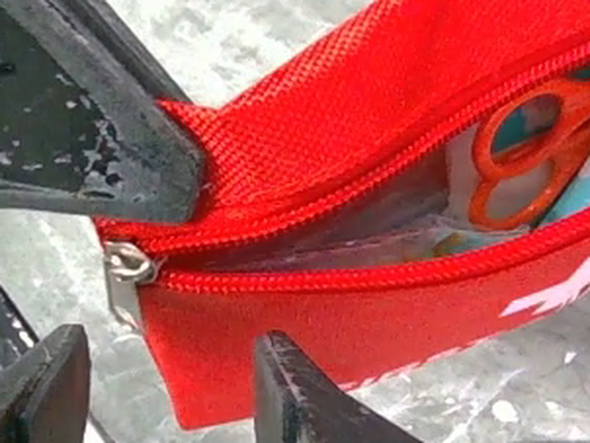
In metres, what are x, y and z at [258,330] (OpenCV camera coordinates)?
(-0.007, 0.022, 0.152)

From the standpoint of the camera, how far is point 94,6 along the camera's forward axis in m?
0.115

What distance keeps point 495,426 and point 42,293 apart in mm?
202

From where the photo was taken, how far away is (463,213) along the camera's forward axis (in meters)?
0.173

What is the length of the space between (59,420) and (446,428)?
19.5cm

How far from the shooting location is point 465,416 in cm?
28.0

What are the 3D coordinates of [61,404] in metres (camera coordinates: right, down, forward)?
(-0.036, 0.029, 0.115)

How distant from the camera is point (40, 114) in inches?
4.44

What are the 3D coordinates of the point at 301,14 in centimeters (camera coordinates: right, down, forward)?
(0.2, -8.3, 31.3)

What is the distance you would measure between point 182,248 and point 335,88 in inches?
1.43

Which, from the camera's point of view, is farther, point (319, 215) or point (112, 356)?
point (112, 356)

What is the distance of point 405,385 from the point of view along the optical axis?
28.8 centimetres

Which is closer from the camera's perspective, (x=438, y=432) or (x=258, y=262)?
(x=258, y=262)

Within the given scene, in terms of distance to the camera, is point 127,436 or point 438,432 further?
point 127,436

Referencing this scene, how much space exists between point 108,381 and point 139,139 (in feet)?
0.775

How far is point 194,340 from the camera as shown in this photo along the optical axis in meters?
0.153

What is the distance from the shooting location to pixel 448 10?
0.422ft

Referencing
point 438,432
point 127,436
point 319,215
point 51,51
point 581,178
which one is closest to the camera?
point 51,51

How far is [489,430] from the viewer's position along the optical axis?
278mm

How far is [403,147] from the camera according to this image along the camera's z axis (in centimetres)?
12.9

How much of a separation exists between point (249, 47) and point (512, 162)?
0.582ft

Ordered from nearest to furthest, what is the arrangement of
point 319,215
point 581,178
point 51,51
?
point 51,51, point 319,215, point 581,178
